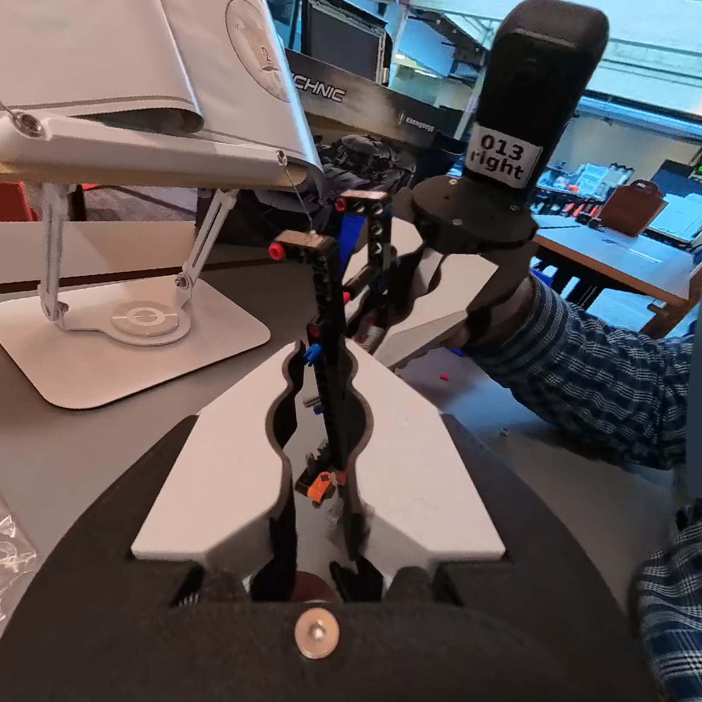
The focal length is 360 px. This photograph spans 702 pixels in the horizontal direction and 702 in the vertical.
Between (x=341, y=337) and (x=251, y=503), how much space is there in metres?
0.077

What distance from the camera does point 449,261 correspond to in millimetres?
204

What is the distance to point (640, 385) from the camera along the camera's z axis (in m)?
0.362

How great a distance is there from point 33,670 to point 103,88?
0.273 metres

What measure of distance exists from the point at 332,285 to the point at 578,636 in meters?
0.105

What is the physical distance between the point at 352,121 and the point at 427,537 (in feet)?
2.156

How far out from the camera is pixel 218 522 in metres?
0.063

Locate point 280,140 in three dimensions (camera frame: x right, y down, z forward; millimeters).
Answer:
(-67, -192, 349)

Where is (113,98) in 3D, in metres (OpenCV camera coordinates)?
(-0.138, -0.144, 0.211)

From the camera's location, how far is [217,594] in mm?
52

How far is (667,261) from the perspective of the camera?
7.546 feet

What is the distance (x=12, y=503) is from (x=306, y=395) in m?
0.227

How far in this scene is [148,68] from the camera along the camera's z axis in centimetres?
22.8

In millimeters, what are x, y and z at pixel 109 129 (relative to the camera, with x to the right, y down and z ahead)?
(-140, -126, 209)

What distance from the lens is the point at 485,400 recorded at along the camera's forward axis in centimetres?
45.0

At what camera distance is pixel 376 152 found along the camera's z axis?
650mm

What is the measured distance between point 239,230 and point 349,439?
527 mm

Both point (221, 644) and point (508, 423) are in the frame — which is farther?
point (508, 423)

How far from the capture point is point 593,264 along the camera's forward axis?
4.895 ft

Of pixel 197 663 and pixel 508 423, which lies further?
pixel 508 423
